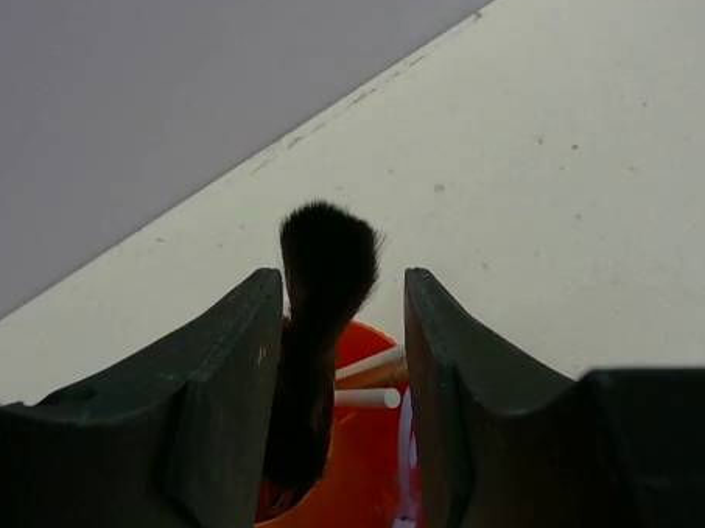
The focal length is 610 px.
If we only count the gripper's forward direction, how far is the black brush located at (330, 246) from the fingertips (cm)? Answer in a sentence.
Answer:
The fingertips would draw even with the black brush located at (330, 246) after a forward move of 3.0 centimetres.
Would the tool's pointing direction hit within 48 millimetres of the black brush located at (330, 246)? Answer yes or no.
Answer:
Yes
